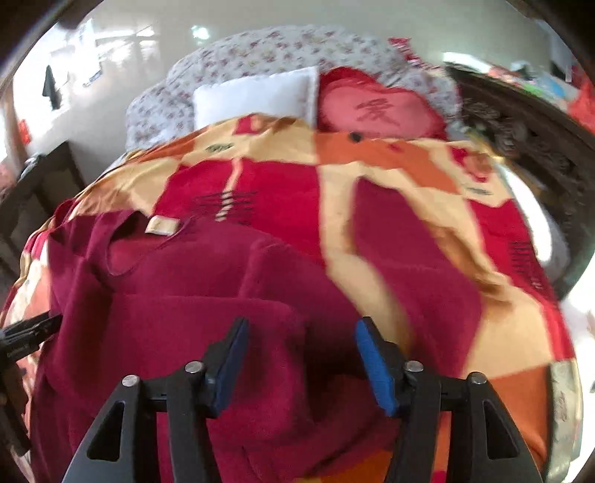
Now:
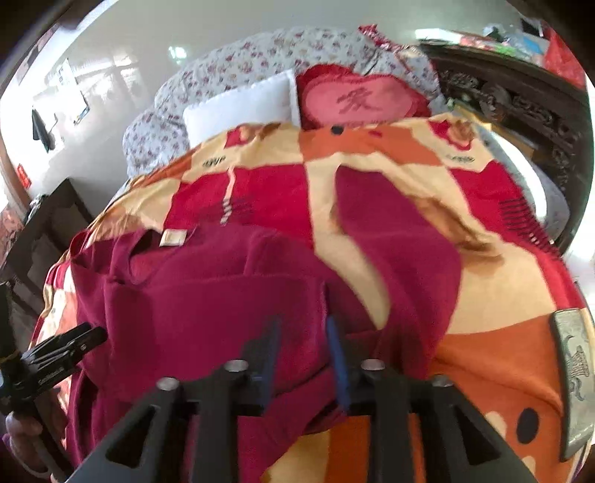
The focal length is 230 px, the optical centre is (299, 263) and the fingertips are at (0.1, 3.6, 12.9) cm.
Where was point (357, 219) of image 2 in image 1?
[372, 239]
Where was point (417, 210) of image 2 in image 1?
[433, 240]
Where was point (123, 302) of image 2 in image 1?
[94, 293]
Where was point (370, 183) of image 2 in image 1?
[388, 201]
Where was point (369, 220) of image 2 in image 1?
[385, 243]
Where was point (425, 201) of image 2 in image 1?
[441, 230]
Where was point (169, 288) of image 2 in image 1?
[149, 289]
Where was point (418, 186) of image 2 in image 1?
[434, 213]
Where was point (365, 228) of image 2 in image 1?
[380, 252]
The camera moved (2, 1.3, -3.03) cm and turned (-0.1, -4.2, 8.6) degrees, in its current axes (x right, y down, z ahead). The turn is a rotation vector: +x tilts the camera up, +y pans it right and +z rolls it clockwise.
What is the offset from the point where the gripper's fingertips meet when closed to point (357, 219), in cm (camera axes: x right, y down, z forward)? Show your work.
Same point in image 1: (372, 239)
Lens distortion: small
Corrected for the turn = (372, 239) rotated by (0.1, 4.2, -8.6) degrees = (386, 226)
Parallax in x = 386 − 357 = 29 px
Pixels from centre = 386 − 299 = 87 px
Depth = (focal length × move right − pixels from centre × move ahead) ÷ parallax = (230 × 2 − 87 × (-3.03)) ÷ 29 = (460 − (-263.61)) ÷ 29 = 723.61 ÷ 29 = 25.0 cm
Right of the camera ≈ 6.5 cm
Down from the camera ≈ -5.0 cm
Offset = (right, down, depth) − fingertips = (6.5, -5.0, 25.0) − (0.1, 3.6, 12.9) = (6.4, -8.6, 12.1) cm
Between the fingers? no
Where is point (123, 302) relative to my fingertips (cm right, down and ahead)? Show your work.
Same point in image 1: (94, 293)
Lens distortion: too large to triangulate
Depth by eye ≈ 17.5 cm
Right of the camera ≈ -17.3 cm
Down from the camera ≈ 3.8 cm
Offset = (right, down, depth) − fingertips = (-17.3, 3.8, 17.5) − (0.1, 3.6, 12.9) = (-17.4, 0.2, 4.6) cm
Between the fingers? no
